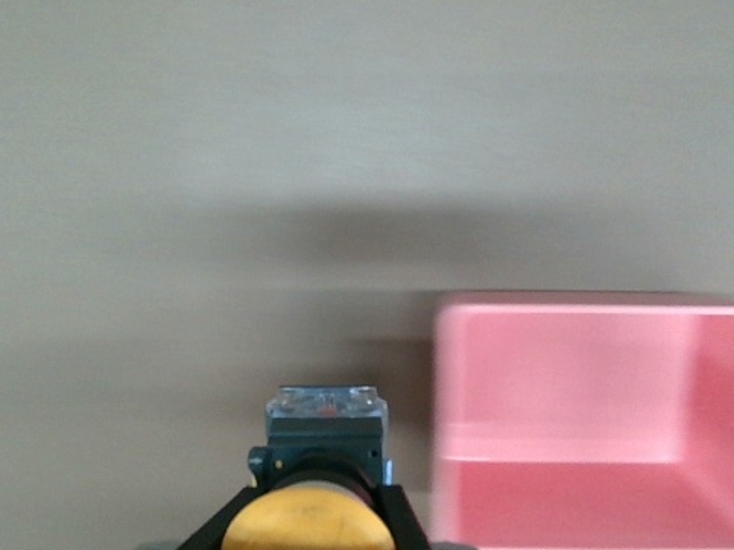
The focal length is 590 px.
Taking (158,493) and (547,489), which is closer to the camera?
(547,489)

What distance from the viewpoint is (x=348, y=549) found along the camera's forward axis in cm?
11.8

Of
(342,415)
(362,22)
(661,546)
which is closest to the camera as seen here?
(342,415)

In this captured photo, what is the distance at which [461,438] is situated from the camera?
312mm

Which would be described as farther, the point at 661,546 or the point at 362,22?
the point at 362,22

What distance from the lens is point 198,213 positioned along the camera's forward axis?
0.975 feet

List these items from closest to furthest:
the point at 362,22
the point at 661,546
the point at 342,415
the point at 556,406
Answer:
the point at 342,415
the point at 661,546
the point at 362,22
the point at 556,406

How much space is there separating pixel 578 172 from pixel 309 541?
9.27 inches

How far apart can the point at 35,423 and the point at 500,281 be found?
261 millimetres

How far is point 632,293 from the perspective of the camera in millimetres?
298

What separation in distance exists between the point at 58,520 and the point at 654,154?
374mm

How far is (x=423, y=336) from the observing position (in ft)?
1.004

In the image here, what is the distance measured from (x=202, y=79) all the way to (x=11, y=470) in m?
0.236

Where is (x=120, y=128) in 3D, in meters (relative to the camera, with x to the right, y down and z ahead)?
(-0.121, -0.072, 0.291)

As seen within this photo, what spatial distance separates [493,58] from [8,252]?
262 millimetres

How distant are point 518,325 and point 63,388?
24.4 centimetres

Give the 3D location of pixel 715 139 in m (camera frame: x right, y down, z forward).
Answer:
(0.171, -0.067, 0.292)

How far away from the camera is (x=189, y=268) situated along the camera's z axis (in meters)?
0.301

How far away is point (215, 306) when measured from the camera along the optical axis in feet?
0.997

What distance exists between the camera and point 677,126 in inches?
11.45

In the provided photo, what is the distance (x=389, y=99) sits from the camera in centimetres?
28.9

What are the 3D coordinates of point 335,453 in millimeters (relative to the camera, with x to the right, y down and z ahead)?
(-9, 49, 157)

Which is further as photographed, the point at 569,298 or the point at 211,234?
the point at 211,234
